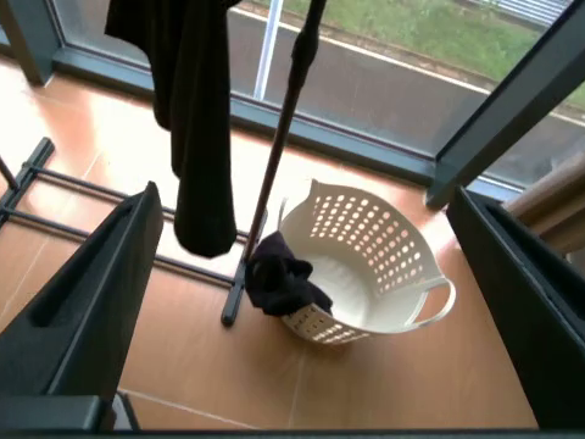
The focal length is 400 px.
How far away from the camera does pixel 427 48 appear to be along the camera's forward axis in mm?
1131

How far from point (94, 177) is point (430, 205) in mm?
1149

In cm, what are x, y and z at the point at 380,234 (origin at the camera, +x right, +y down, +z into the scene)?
(25.0, 4.3, 112.9)

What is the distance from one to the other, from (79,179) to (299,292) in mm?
761

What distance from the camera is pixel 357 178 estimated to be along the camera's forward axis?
4.773 feet

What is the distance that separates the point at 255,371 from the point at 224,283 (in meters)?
0.27

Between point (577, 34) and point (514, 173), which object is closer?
point (577, 34)

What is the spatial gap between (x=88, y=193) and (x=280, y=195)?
1.980 ft

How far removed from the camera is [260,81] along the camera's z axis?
1390 mm

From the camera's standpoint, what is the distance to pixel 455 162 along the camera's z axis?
52.30 inches

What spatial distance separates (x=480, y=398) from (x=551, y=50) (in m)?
1.01

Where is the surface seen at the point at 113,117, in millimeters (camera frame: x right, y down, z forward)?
(-581, -332, 1265)

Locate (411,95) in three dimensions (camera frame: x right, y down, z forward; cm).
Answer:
(38.5, -40.1, 129.3)

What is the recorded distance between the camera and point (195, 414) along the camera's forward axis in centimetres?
105.6

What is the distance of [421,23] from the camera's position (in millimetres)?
1069

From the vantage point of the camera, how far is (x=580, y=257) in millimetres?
1320

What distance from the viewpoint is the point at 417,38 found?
1.11 m

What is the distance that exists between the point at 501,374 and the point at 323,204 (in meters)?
0.83

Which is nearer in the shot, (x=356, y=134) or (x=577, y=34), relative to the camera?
(x=577, y=34)

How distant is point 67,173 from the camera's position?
118.0 cm

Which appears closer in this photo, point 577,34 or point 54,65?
point 577,34
